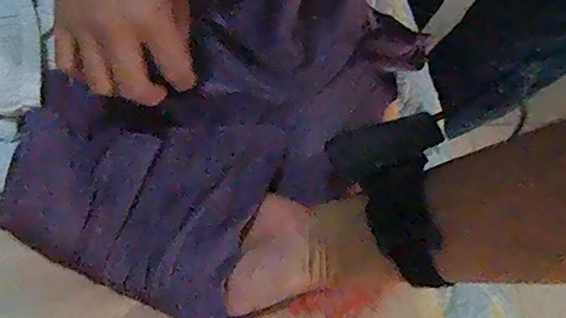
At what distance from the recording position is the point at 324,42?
0.42 metres

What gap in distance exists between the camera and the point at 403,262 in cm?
31.6

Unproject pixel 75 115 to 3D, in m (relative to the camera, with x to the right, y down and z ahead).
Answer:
(-0.160, -0.033, 0.352)

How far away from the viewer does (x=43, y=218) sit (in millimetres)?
328

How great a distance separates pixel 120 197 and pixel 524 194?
257mm

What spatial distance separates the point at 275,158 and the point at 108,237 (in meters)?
0.13

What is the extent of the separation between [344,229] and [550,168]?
0.12 m

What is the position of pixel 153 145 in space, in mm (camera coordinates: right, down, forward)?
(-100, -10, 363)

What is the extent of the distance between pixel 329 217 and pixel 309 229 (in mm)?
16

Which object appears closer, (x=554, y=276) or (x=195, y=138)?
(x=554, y=276)

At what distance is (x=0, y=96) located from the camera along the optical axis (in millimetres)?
331

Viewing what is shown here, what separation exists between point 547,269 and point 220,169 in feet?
0.68

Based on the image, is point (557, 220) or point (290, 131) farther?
point (290, 131)

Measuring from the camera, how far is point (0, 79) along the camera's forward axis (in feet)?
1.09

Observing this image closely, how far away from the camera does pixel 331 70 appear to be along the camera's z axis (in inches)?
16.21

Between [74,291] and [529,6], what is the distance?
55.2cm

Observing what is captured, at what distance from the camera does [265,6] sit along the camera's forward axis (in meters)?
0.43

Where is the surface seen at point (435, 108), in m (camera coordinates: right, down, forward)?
(0.170, -0.059, 0.578)

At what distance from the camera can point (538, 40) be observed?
1.875 ft

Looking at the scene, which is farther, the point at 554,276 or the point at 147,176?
the point at 147,176

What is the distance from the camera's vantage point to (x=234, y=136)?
0.37m
